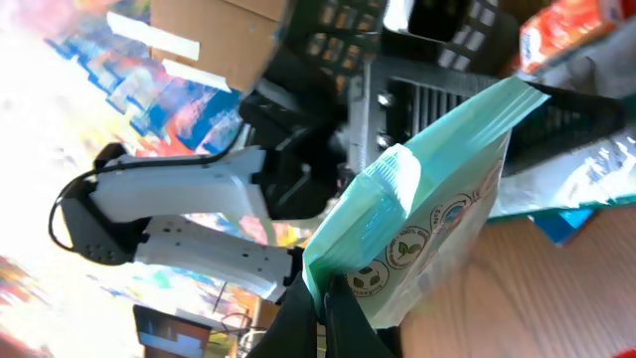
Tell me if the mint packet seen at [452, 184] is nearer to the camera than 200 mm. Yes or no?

yes

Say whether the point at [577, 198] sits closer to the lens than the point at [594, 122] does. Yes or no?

no

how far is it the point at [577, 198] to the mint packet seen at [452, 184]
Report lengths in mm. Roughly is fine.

224 mm

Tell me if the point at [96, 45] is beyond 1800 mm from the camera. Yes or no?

no

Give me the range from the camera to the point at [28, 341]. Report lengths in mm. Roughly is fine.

2328 mm

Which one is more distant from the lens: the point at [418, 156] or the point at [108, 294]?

the point at [108, 294]

